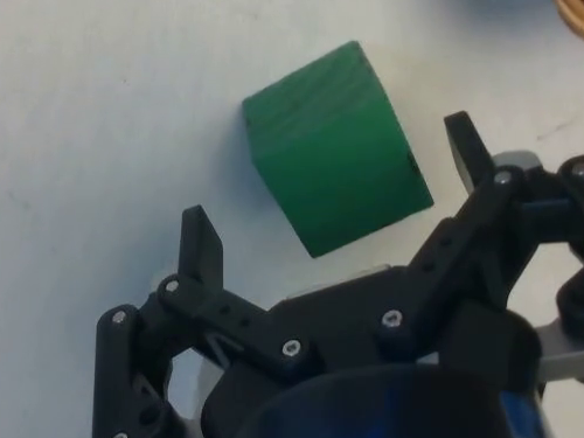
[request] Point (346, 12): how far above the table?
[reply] Around 0 mm.
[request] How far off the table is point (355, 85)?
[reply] Around 36 mm.
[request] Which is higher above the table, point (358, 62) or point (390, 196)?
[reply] Point (390, 196).
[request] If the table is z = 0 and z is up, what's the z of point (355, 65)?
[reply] Around 22 mm.
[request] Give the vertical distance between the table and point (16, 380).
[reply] Around 0 mm.
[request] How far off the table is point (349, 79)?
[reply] Around 30 mm.
